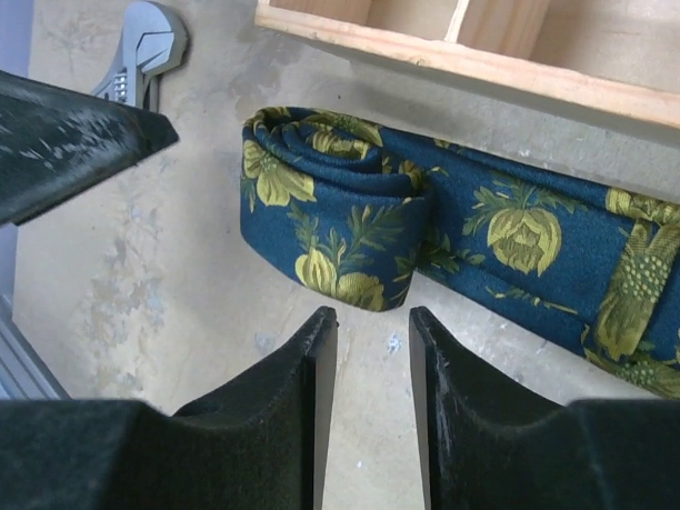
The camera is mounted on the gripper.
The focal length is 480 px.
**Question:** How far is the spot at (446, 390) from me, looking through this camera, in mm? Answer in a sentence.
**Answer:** The spot at (446, 390) lies at roughly 82 millimeters from the camera.

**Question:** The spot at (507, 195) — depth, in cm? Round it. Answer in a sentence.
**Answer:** From the lens, the spot at (507, 195) is about 16 centimeters away.

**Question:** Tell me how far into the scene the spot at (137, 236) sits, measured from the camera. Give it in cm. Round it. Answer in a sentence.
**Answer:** From where the picture was taken, the spot at (137, 236) is about 34 centimeters away.

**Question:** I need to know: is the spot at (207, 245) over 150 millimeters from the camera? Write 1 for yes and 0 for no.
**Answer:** 1

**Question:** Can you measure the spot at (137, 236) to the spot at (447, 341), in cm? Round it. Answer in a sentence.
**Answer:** The direct distance between the spot at (137, 236) and the spot at (447, 341) works out to 28 centimeters.

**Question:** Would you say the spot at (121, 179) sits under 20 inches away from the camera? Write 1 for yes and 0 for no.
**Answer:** 1

